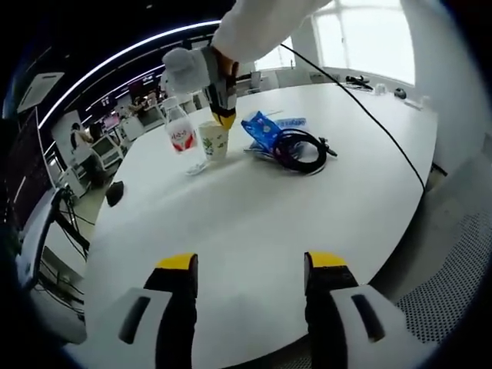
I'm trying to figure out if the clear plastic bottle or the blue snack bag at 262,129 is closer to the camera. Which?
the clear plastic bottle
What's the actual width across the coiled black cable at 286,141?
roughly 10.8 cm
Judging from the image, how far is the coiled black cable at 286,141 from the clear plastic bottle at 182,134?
roughly 20.8 cm
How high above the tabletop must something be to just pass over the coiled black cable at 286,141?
roughly 4.4 cm
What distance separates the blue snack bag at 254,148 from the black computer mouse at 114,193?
roughly 40.6 cm
